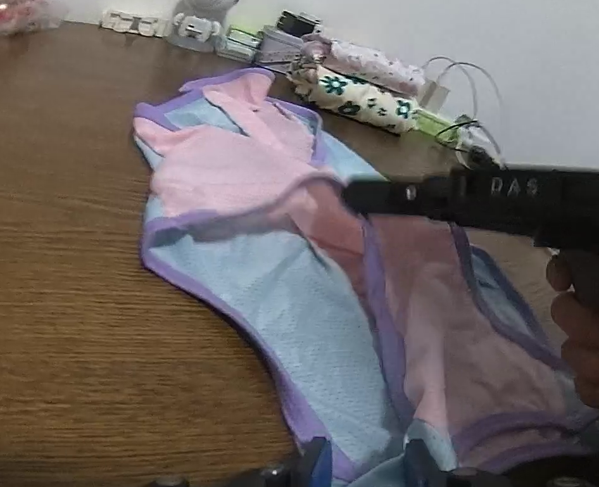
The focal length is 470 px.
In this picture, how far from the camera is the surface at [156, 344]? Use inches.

approximately 7.3 inches

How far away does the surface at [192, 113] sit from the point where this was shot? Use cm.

approximately 39.5 centimeters

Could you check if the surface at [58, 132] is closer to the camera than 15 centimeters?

no

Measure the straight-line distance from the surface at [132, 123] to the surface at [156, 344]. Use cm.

approximately 23.5 centimeters

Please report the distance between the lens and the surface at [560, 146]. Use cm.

approximately 103.9 centimeters

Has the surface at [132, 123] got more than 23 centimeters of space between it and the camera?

yes

